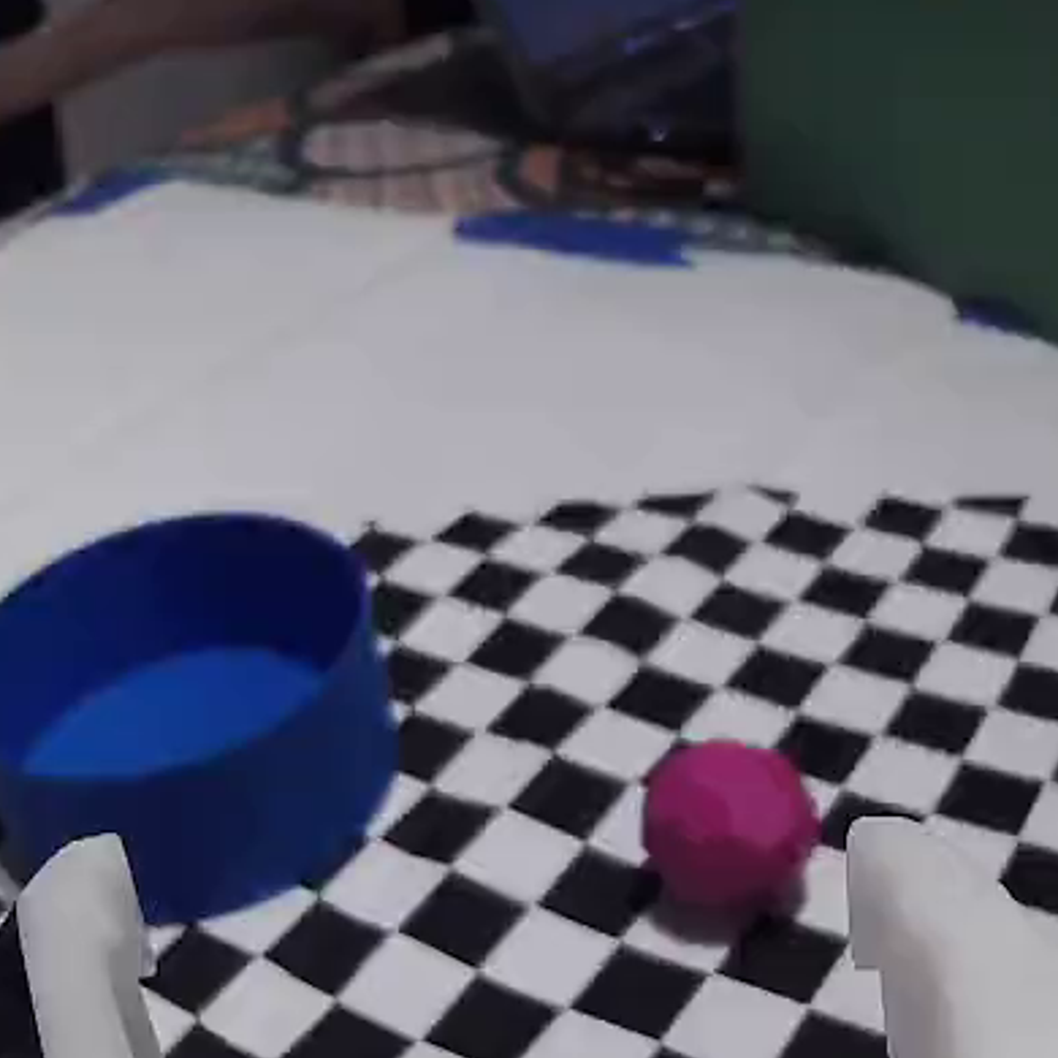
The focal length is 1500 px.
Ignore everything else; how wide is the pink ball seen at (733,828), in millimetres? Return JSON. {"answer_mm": 33}
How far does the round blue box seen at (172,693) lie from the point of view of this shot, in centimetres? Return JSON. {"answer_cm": 35.1}
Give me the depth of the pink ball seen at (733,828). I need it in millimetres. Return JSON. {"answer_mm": 270}
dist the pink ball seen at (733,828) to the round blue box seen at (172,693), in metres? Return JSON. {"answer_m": 0.163}
